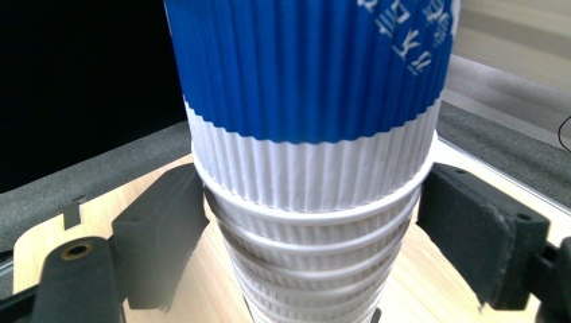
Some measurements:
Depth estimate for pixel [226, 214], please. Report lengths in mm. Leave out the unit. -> 72
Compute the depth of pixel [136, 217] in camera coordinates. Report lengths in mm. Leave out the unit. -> 65
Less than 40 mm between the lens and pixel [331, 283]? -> no
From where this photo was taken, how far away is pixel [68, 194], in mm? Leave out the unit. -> 1299
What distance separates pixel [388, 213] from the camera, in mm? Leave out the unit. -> 66
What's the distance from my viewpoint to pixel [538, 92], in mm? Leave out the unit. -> 1571
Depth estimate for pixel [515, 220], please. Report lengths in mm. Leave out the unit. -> 64
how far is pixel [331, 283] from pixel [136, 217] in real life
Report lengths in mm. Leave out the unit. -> 52
